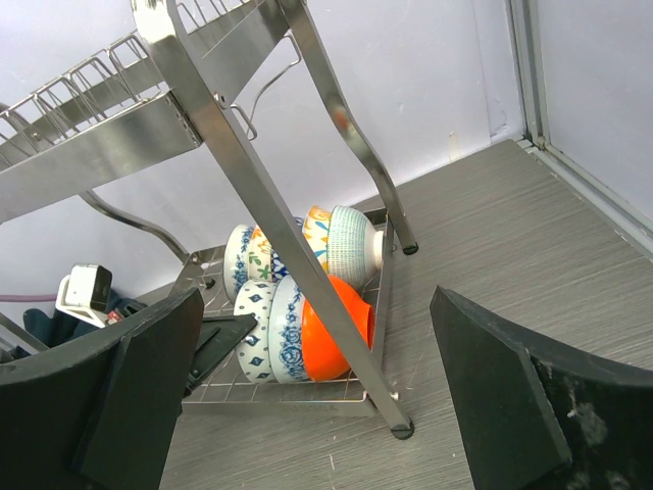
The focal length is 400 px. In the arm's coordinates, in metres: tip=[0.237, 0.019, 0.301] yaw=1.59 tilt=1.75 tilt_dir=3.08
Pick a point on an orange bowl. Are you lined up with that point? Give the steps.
Orange bowl: at (324, 361)
Spot straight below the gripper: below the image
Gap right in the image ≈ -0.085 m
Gap up in the image ≈ 0.124 m
Image right, in the arm's axes = (cos(yaw), sin(yaw)) = (cos(1.59), sin(1.59)) = (-0.019, 1.000)
Image up, in the arm's axes = (-sin(yaw), cos(yaw)) = (-1.000, -0.019)
Move = gap right × image right + gap up × image up = -0.085 × (-0.019, 1.000) + 0.124 × (-1.000, -0.019) = (-0.122, -0.087) m
Goal = tip + move = (0.237, 0.019) + (-0.122, -0.087) = (0.115, -0.068) m
Length of the move = √((-0.122)² + (-0.087)²) = 0.150 m
Lined up (within 0.02 m)? 0.150 ≥ 0.02, so no
